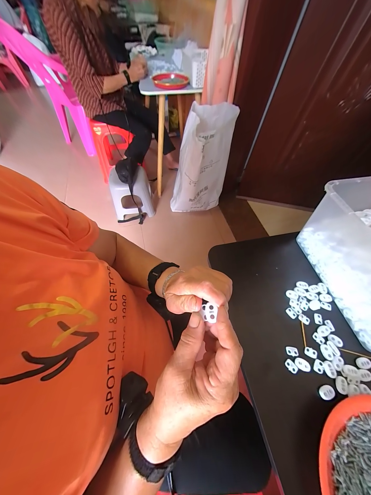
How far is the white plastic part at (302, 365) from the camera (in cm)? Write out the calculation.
Opposite edges: (294, 360), (310, 369)
Actual span ≈ 3.0 cm
Apparent span = √((310 - 294)² + (369 - 360)²) = 18 px
Focal length ≈ 160 px
Distance from the camera = focal length × actual span / apparent span = 160 × 3.0 / 18 = 26.7 cm
